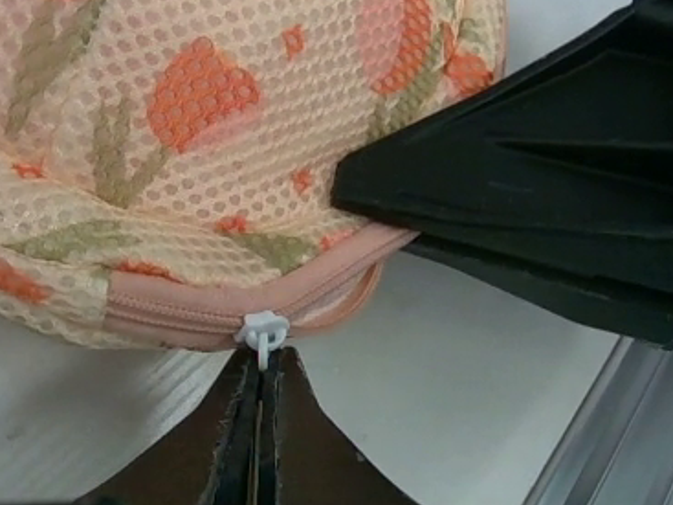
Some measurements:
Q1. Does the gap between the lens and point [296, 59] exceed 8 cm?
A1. yep

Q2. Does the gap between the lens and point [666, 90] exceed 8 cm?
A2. yep

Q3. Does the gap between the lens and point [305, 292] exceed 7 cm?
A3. yep

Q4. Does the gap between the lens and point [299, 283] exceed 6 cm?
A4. yep

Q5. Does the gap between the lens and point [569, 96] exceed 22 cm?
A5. nope

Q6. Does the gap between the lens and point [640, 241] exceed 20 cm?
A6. nope

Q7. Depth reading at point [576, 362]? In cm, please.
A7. 26.3 cm

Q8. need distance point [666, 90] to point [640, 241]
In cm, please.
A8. 4.0 cm

